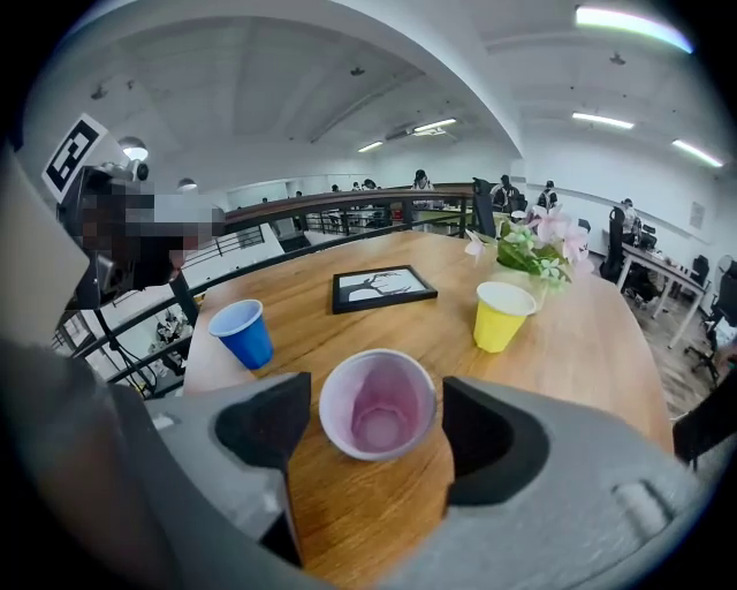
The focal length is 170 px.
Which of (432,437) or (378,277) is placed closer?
(432,437)

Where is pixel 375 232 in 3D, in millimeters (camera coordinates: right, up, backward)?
(24, 351, -1007)

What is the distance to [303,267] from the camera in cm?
54.1

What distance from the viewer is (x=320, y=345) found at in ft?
0.804

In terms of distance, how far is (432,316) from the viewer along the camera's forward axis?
28.6cm

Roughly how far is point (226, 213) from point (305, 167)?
5.639 meters

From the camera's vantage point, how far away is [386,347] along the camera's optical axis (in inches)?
9.23

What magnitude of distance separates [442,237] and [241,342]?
2.736ft

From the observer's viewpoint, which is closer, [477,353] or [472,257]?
[477,353]

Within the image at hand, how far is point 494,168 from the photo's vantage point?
11.751 feet

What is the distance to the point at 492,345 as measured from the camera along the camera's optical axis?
198 millimetres

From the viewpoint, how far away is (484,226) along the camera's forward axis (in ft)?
4.635

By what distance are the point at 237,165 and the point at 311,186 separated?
2.292 metres

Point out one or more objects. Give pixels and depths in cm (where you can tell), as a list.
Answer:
- blue cup (244, 333): 17.3 cm
- pink cup (379, 407)

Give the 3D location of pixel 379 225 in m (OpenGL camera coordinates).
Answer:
(0.158, 1.387, -3.535)

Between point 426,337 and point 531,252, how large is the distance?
0.204 m

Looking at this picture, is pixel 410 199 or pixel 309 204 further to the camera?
pixel 410 199

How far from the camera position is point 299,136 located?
13.194ft
